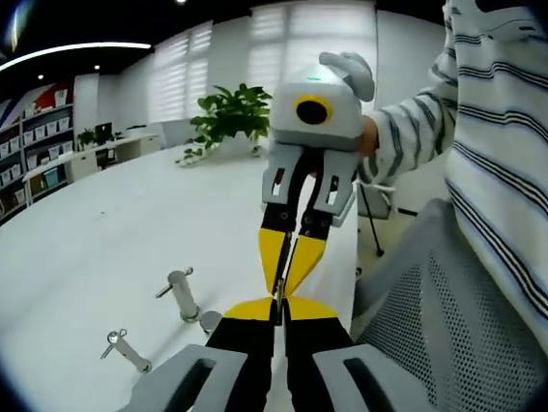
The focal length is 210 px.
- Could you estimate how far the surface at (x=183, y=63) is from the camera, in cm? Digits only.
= 262.1
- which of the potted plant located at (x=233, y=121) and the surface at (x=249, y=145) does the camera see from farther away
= surface at (x=249, y=145)
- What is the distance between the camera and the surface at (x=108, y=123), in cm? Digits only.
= 247.0
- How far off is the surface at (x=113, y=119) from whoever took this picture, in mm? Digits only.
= 3889
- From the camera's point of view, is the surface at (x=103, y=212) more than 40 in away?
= No.
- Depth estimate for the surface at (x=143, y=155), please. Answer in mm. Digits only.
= 2621
